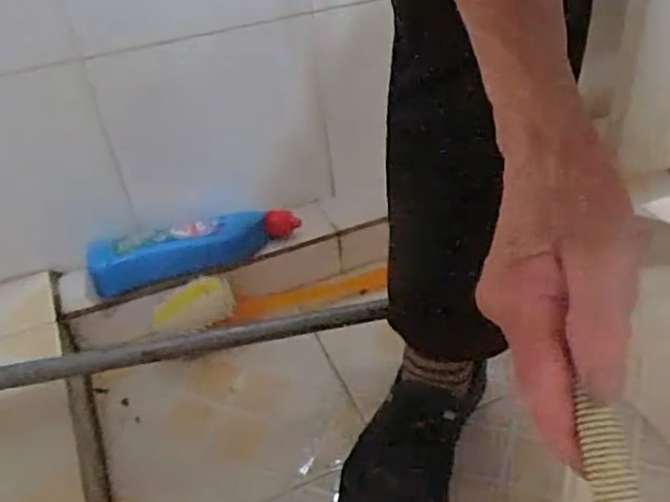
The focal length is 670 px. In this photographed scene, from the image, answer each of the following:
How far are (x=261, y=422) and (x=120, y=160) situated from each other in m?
0.336

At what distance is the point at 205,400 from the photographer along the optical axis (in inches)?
28.99

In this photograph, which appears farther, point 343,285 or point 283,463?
point 343,285

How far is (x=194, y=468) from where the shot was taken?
69.0 cm

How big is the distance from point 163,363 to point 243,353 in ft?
0.283

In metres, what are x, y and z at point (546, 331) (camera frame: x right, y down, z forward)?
(0.086, 0.033, 0.266)

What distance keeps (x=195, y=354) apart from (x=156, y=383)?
0.052m

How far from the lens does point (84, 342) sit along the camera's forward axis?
0.737 metres

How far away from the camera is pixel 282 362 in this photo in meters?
0.758

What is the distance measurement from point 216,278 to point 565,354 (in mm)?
571

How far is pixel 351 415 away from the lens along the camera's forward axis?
69.8 centimetres

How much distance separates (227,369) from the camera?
2.484 feet

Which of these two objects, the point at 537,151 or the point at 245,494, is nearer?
the point at 537,151

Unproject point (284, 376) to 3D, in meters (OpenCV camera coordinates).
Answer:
(-0.055, 0.140, 0.750)

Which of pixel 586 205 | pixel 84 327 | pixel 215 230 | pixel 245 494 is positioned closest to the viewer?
pixel 586 205

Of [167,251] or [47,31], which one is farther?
[167,251]

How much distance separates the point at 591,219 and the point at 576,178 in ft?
0.062

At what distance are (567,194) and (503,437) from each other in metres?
0.420

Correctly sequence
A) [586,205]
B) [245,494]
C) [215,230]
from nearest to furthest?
[586,205], [245,494], [215,230]

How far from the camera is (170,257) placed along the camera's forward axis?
2.644ft

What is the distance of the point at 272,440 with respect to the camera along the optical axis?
0.712 metres

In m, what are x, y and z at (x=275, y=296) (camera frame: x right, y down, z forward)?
(-0.070, 0.054, 0.812)

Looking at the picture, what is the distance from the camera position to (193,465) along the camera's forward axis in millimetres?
692
